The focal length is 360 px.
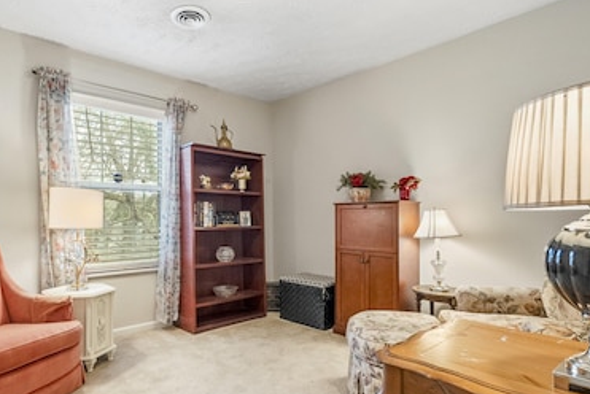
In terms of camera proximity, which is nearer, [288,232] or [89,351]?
[89,351]

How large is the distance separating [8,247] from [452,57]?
398 cm

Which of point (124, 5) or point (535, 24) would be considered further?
point (535, 24)

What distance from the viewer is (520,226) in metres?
3.02

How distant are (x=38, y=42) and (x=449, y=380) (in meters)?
3.58

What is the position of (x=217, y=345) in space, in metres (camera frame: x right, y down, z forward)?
(-0.71, 1.31, 3.01)

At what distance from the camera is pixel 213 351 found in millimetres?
2857

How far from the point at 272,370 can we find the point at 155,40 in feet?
9.12

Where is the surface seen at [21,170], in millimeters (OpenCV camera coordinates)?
(-2243, -212, 2643)

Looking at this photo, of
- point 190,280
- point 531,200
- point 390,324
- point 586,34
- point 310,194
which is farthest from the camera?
point 310,194

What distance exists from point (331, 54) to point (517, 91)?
1.49 meters

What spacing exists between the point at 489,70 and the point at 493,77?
0.07 metres

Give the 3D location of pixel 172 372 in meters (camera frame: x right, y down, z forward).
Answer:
(-0.90, 1.27, 2.41)

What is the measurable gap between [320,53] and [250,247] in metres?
2.18

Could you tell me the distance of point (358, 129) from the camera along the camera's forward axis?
13.2 feet

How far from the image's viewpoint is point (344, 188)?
13.4ft

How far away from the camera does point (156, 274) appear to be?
350cm

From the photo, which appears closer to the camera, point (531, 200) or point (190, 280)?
point (531, 200)

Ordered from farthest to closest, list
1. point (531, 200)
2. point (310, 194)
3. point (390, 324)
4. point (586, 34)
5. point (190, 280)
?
point (310, 194)
point (190, 280)
point (586, 34)
point (390, 324)
point (531, 200)

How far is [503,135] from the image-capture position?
316 cm

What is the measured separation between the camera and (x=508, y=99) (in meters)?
3.16

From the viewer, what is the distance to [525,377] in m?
1.09

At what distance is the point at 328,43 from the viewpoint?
10.9 ft
